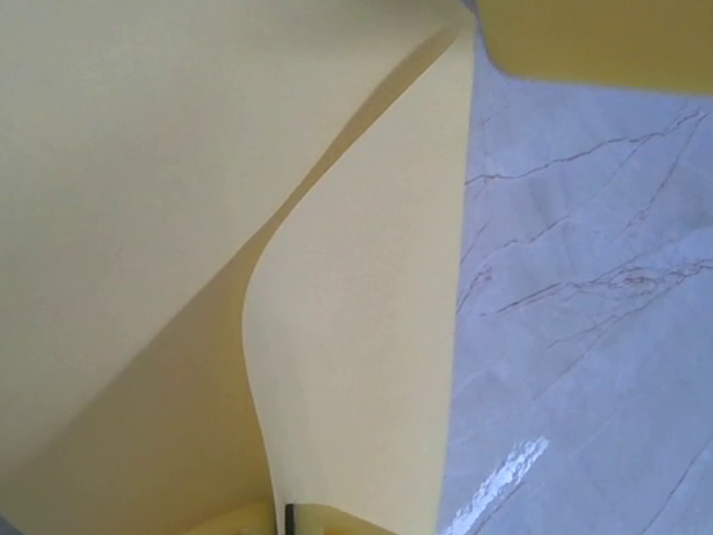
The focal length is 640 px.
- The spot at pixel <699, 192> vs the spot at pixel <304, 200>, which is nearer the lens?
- The spot at pixel <304, 200>
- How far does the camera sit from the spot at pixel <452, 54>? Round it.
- ~11cm
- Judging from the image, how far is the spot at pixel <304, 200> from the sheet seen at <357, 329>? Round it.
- ~2cm
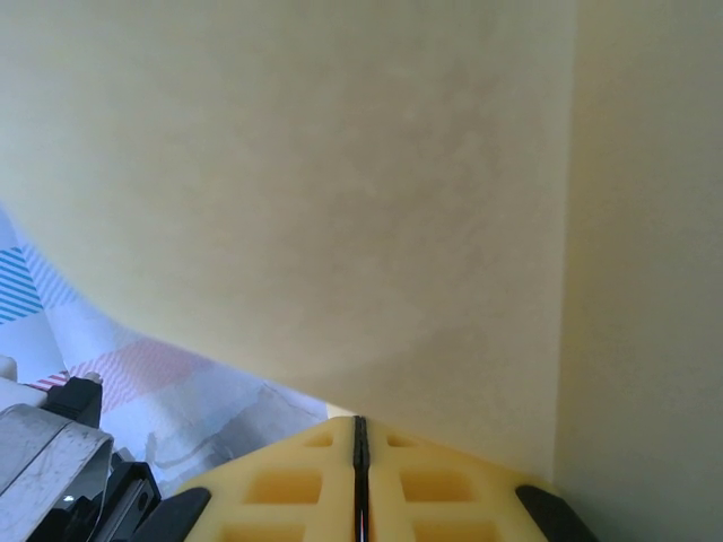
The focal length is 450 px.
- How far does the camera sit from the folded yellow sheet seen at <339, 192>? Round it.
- ~9cm
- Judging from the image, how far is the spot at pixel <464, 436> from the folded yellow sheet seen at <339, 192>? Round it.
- ~5cm
